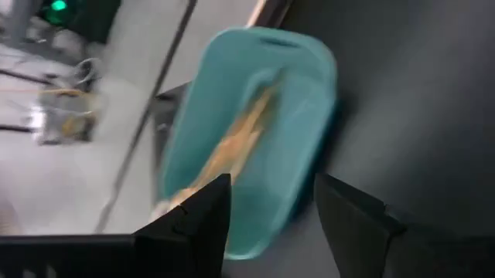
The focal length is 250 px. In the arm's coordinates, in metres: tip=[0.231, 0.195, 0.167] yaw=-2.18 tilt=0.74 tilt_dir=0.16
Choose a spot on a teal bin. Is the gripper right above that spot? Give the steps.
Teal bin: at (298, 108)
Going straight down, the gripper lands at: (351, 181)
Gap right in the image ≈ -0.053 m
Gap up in the image ≈ 0.083 m
Image right, in the arm's axes = (cos(yaw), sin(yaw)) = (cos(-2.18), sin(-2.18)) = (-0.572, -0.820)
Image up, in the arm's axes = (-sin(yaw), cos(yaw)) = (0.820, -0.572)
Move = gap right × image right + gap up × image up = -0.053 × (-0.572, -0.820) + 0.083 × (0.820, -0.572) = (0.098, -0.004) m
New position = tip + move = (0.231, 0.195) + (0.098, -0.004) = (0.329, 0.191) m
Length of the move = √(0.098² + (-0.004)²) = 0.098 m
Lined up (within 0.02 m)? 0.098 ≥ 0.02, so no
